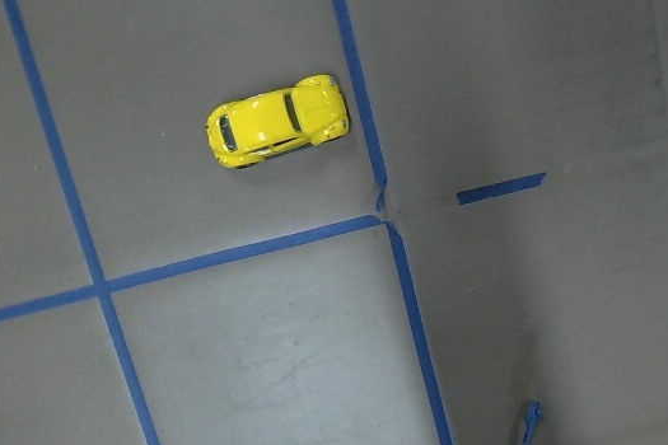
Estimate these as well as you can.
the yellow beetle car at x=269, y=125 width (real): 4.3 cm
